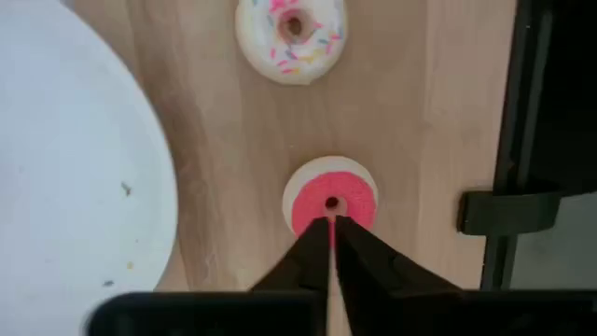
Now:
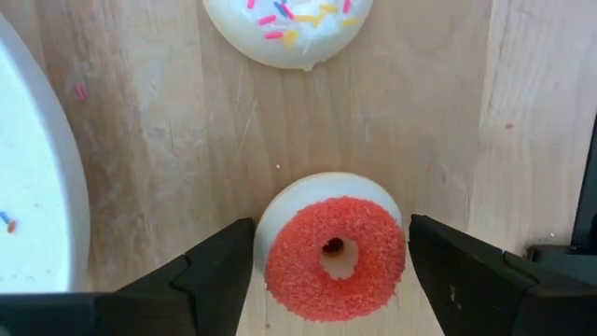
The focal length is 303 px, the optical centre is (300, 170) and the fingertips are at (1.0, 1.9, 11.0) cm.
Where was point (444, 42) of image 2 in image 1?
[397, 61]
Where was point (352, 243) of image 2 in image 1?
[343, 199]
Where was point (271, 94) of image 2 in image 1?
[285, 100]
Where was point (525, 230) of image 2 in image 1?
[460, 182]
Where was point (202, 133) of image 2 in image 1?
[242, 128]
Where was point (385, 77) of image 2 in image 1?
[358, 86]
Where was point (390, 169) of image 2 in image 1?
[364, 148]
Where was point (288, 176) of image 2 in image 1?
[299, 153]
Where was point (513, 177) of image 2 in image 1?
[449, 146]
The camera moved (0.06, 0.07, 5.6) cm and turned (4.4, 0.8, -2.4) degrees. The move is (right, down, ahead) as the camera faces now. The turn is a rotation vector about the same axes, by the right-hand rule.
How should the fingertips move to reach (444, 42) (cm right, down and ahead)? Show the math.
Match in image 1: (397, 61)
Lens distortion: small
Corrected for the turn = (397, 61) rotated by (-4.4, -0.8, 2.4) degrees = (394, 91)
Shift in x = 394 - 444 = -50 px
Pixels from centre = 394 - 300 = 94 px
Depth = (focal length · move right - pixels from centre · move ahead) / shift = (303 · 0.06 - 94 · 5.6) / (-50) = (18.18 - 526.4) / (-50) = -508.22 / (-50) = 10.2 cm
Right of the camera = (x - centre x) · depth / focal length = (444 - 300) · 10.2 / 303 = 4.8 cm
Down from the camera = (y - centre y) · depth / focal length = (42 - 170) · 10.2 / 303 = -4.3 cm
Offset = (right, down, depth) - fingertips = (4.8, -4.3, 10.2) - (1.0, 1.9, 11.0) = (3.8, -6.2, -0.8) cm
Between the fingers? no
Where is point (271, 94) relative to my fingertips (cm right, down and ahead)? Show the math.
Match in image 1: (285, 100)
Lens distortion: small
Corrected for the turn = (285, 100) rotated by (-4.4, -0.8, 2.4) degrees = (283, 123)
Shift in y = 123 - 94 = 29 px
Pixels from centre = 123 - 170 = -47 px
Depth = (focal length · move down - pixels from centre · move ahead) / shift = (303 · 0.07 - (-47) · 5.6) / 29 = (21.21 - (-263.2)) / 29 = 284.41 / 29 = 9.8 cm
Right of the camera = (x - centre x) · depth / focal length = (271 - 300) · 9.8 / 303 = -0.9 cm
Down from the camera = (y - centre y) · depth / focal length = (94 - 170) · 9.8 / 303 = -2.5 cm
Offset = (right, down, depth) - fingertips = (-0.9, -2.5, 9.8) - (1.0, 1.9, 11.0) = (-1.9, -4.4, -1.2) cm
Between the fingers? no
